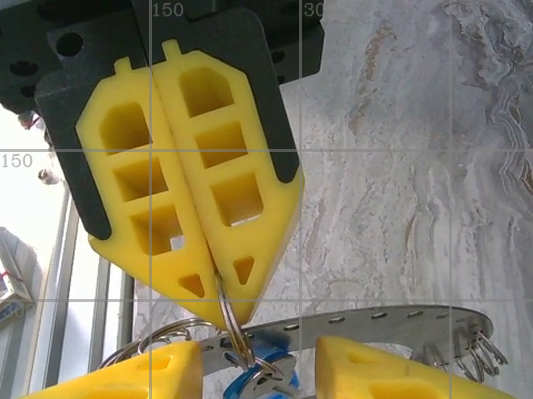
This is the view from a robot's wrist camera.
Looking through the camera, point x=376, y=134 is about 12.2in away.
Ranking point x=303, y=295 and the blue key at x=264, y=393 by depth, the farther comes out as point x=303, y=295.
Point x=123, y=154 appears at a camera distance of 3.8in.
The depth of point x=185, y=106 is 3.8in.
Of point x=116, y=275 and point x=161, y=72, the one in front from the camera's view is point x=161, y=72.
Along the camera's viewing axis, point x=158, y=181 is 4.1in out.
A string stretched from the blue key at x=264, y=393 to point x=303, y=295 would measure 5.7in.
